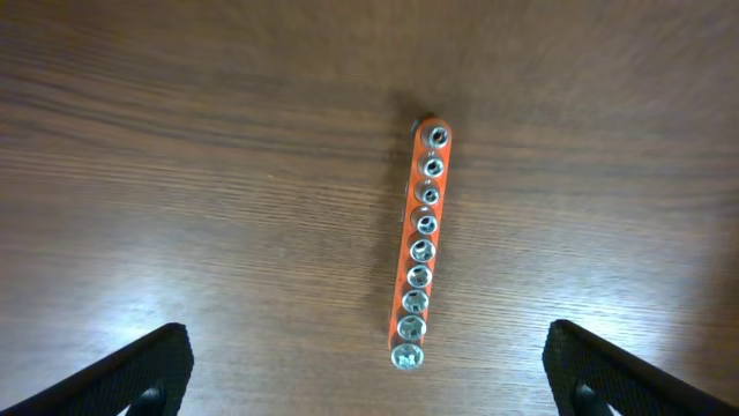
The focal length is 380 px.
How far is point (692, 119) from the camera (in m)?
0.175
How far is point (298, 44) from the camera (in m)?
0.167
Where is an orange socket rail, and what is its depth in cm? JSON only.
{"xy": [424, 192], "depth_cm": 16.5}
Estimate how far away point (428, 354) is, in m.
0.210
